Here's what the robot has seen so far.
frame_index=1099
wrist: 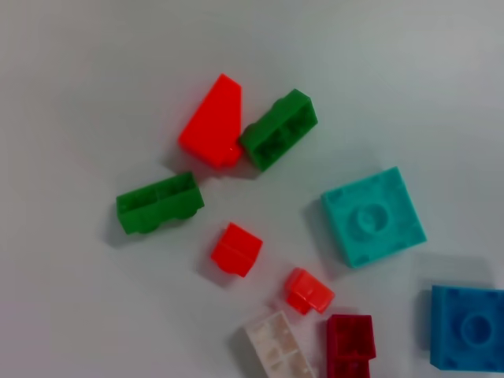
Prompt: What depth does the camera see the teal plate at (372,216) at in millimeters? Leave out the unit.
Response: 190

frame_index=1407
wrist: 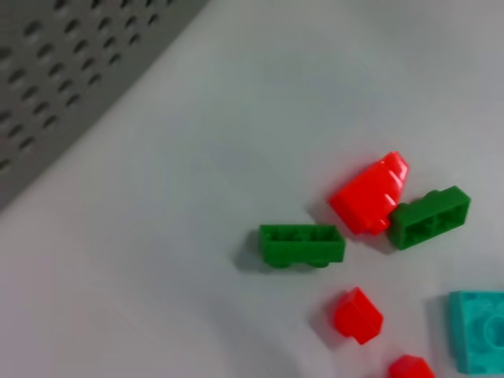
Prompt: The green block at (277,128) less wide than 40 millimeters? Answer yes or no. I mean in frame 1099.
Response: Yes.

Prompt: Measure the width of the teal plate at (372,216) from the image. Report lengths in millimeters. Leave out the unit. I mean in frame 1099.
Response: 33

